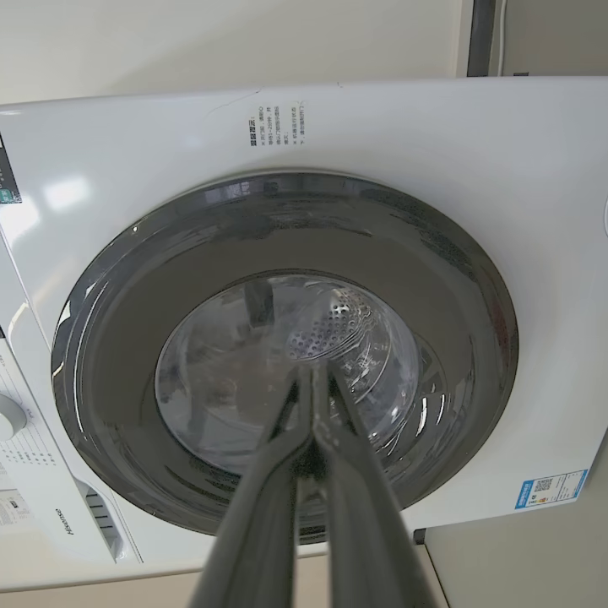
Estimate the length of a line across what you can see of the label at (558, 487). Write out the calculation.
True span ≈ 9.4 cm
Edge pixels: (519, 496), (582, 483)
Apparent span = √((582 - 519)² + (496 - 483)²) = 64 px
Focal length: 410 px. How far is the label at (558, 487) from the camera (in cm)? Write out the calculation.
Distance = focal length · true span / apparent span = 410 · 9.4 / 64 = 60.2 cm
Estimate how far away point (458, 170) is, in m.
0.344
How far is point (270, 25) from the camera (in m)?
0.574
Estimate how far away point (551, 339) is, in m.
0.441
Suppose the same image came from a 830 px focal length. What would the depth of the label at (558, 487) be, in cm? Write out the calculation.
Distance = focal length · true span / apparent span = 830 · 9.4 / 64 = 121.9 cm
